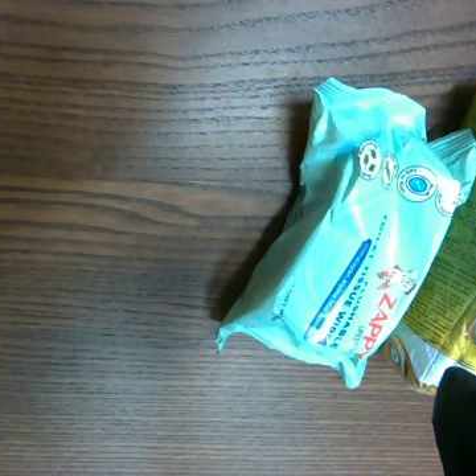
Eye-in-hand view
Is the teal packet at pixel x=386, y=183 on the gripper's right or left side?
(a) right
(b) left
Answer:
a
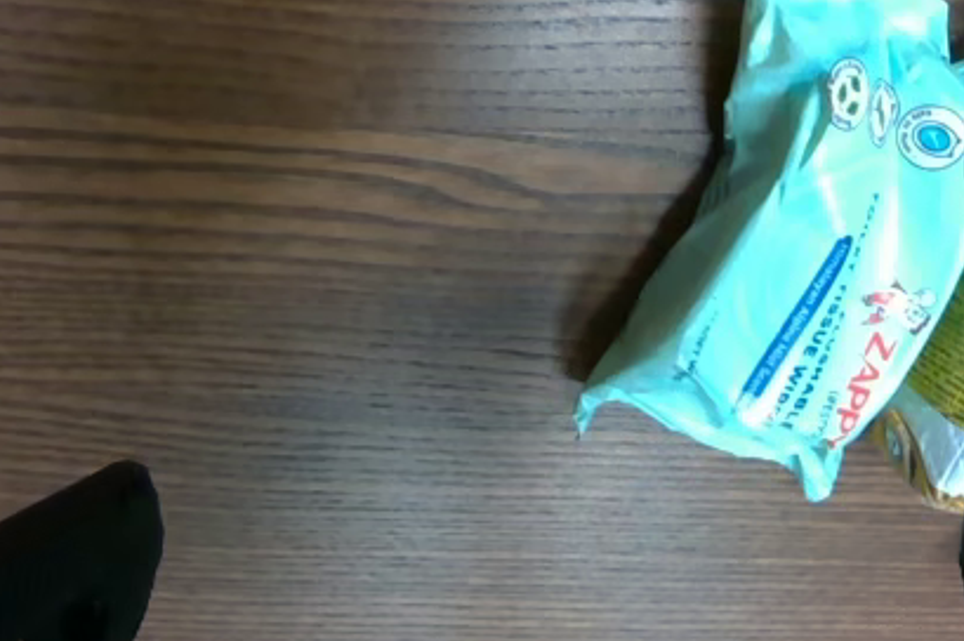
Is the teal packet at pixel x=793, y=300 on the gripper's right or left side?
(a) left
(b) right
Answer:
b
